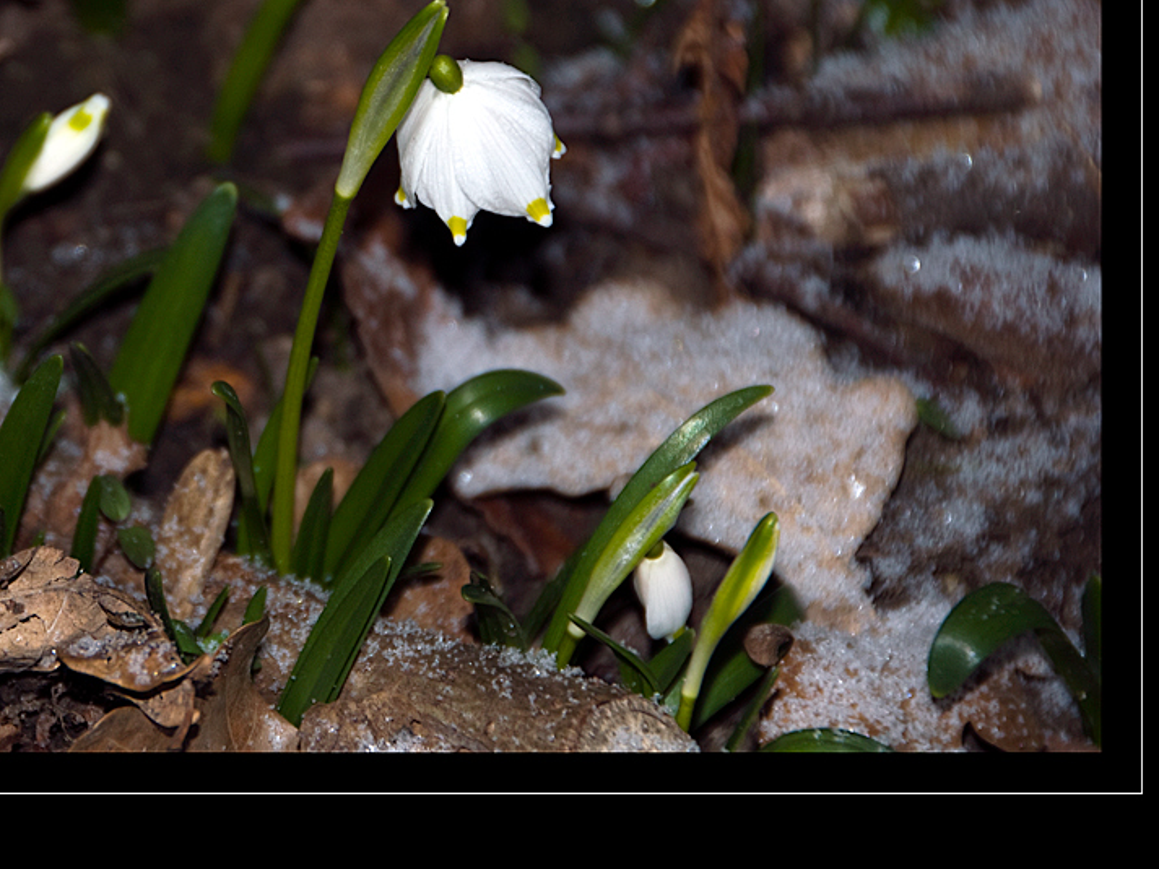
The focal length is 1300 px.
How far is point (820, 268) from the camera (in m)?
0.303
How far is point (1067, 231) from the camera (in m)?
0.290
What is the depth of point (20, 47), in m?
0.334
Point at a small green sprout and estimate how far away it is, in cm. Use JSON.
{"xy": [275, 25], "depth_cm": 32.4}
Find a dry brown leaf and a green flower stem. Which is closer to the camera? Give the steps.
Dry brown leaf: pixel (716, 117), depth ≈ 31.6 cm
Green flower stem: pixel (295, 387), depth ≈ 22.9 cm
Compare the depths: 22.9 < 31.6
Closer: green flower stem
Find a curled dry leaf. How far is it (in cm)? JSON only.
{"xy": [39, 631], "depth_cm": 21.3}
